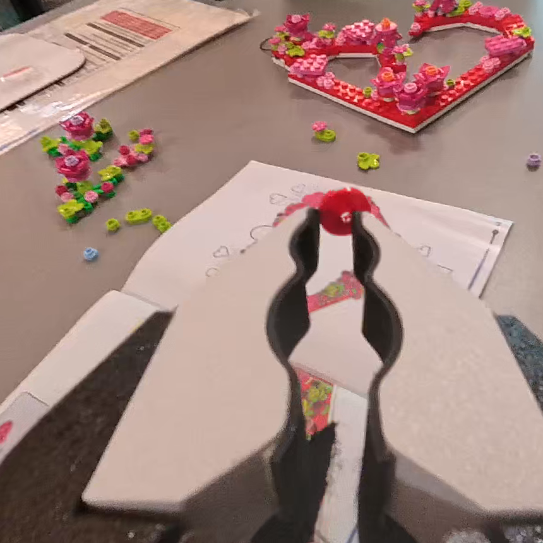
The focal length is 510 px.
From the camera, how far is point [31, 318]?
Answer: 282 millimetres
Please verify whether the lens is less than 770 millimetres from point [374, 131]. Reply YES or NO.
Answer: YES
How far off is the open instruction booklet @ [432, 219] from whoever took this picture?
Answer: 268 millimetres
Report the depth difference of point [72, 247] with respect to point [508, 423].
Answer: 245 millimetres
quick q: point [41, 304] under 120 millimetres from the cam? Reply YES or NO.
Answer: NO
depth of point [389, 468]
Answer: 69 millimetres
